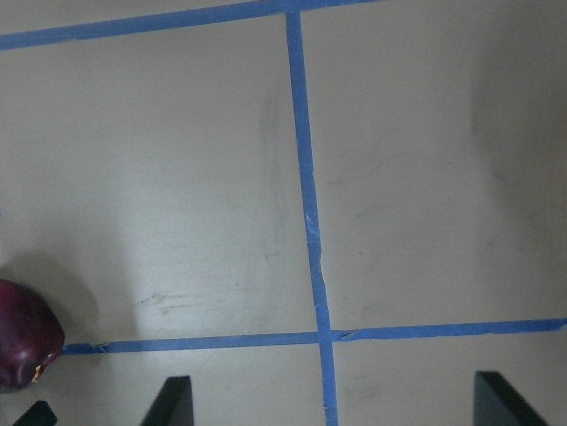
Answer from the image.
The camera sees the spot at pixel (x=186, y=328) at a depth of 36.5 cm.
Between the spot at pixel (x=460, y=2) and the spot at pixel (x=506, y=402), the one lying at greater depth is the spot at pixel (x=460, y=2).
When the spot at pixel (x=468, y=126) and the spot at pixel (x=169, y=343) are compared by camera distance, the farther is the spot at pixel (x=169, y=343).
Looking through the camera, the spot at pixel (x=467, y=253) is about 32.5 cm away.
